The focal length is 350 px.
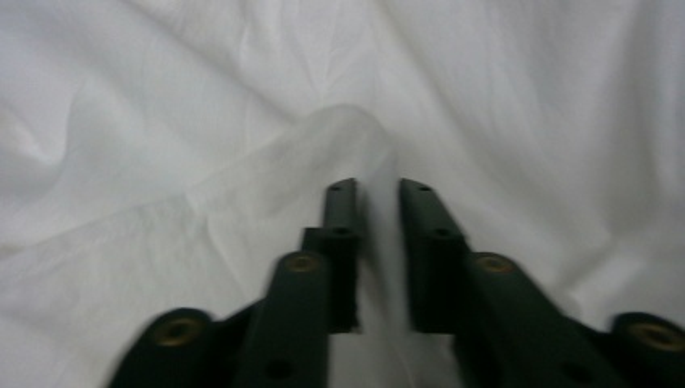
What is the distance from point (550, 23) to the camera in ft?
0.519

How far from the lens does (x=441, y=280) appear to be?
0.252 ft

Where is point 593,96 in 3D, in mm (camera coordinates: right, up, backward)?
(109, 42, -151)

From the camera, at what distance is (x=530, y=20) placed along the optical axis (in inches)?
6.31

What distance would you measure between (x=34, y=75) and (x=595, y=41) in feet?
1.002

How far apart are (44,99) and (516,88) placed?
0.877 ft

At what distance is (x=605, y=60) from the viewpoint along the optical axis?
5.93 inches

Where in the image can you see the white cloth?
(322, 138)

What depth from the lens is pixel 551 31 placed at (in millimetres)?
157

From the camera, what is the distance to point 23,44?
0.214 metres

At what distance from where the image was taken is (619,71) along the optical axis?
148 millimetres

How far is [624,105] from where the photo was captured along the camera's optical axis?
0.146 metres

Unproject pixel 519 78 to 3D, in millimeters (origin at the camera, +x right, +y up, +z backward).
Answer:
(81, 53, -160)

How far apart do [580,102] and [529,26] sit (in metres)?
0.042

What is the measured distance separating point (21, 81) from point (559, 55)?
11.80 inches
